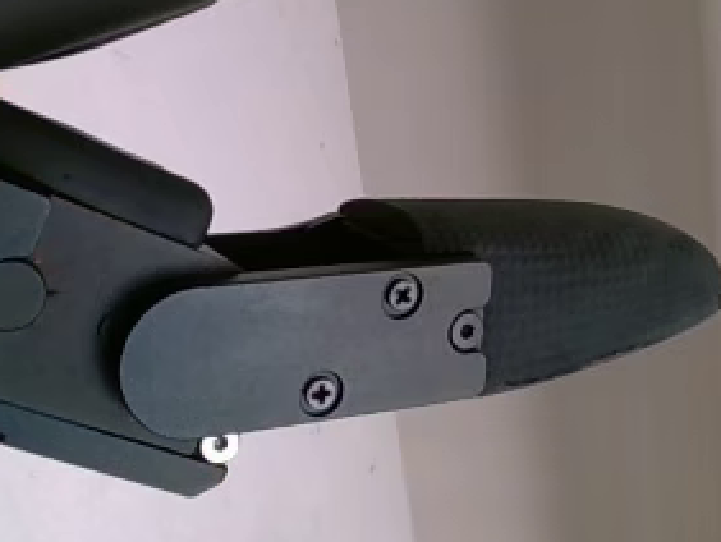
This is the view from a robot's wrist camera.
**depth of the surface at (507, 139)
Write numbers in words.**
Fifty-seven centimetres.

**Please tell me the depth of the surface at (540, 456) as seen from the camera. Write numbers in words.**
Sixty-three centimetres.

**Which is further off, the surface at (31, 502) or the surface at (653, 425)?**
The surface at (653, 425).

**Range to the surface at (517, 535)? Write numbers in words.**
Sixty-five centimetres.

